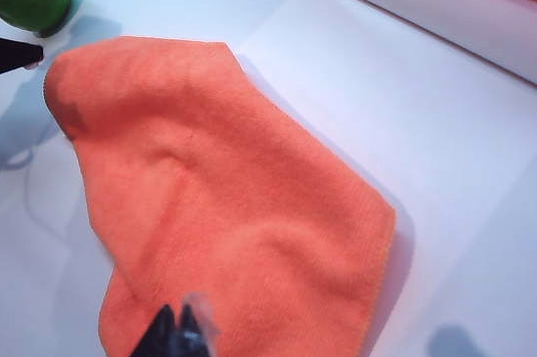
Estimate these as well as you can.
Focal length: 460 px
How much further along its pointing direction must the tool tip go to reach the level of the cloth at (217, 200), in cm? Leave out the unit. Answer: 15.9
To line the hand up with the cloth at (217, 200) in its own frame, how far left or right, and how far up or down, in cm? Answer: right: 0.3 and down: 10.1
